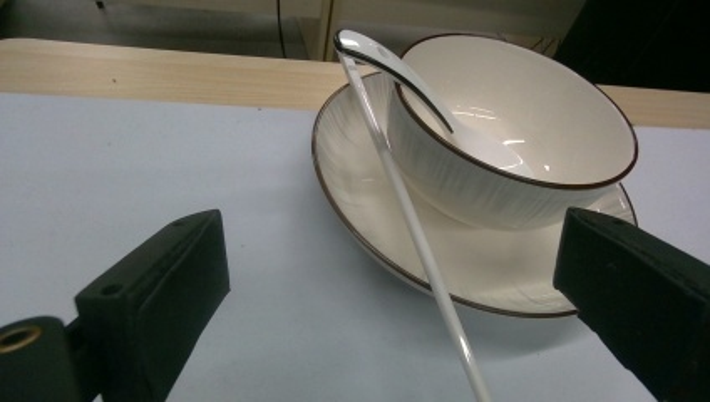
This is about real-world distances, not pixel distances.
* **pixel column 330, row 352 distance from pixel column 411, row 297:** 47mm.
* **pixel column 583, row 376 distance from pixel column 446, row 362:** 68mm.
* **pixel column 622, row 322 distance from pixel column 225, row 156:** 196mm.
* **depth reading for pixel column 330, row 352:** 153mm.
